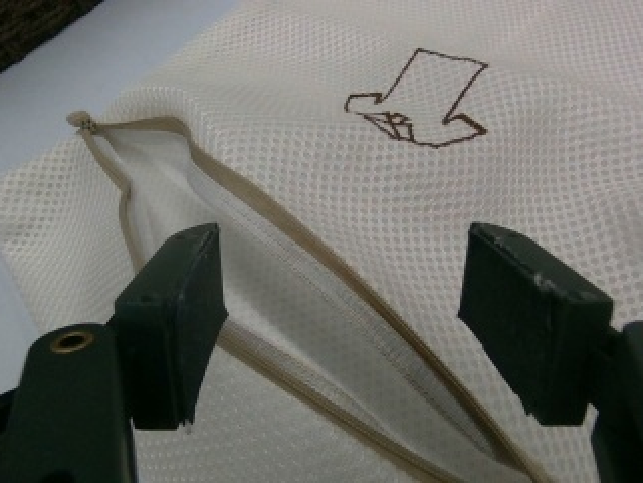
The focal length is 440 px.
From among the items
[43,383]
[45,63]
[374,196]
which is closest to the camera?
[43,383]

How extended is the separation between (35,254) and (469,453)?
19.2 cm

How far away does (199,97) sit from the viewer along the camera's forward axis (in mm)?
173

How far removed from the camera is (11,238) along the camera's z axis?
0.197 m

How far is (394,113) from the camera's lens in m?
0.180

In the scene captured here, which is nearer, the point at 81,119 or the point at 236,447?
the point at 236,447

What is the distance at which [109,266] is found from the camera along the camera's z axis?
16.8cm

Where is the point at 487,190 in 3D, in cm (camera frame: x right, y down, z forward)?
(6.2, -1.9, 16.4)

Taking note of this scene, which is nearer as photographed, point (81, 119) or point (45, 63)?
point (81, 119)

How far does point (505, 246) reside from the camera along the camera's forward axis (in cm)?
8.6

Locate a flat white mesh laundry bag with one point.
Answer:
(545, 99)

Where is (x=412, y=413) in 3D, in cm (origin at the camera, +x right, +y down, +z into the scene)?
(2.6, 4.9, 12.4)

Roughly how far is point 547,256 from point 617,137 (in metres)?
0.123

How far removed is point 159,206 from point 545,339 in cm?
16.6

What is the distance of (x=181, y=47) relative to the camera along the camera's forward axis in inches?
10.00

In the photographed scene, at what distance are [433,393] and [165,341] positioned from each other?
8.0 centimetres

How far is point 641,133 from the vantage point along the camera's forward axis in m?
0.170

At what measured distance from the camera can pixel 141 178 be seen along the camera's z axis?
0.201 m
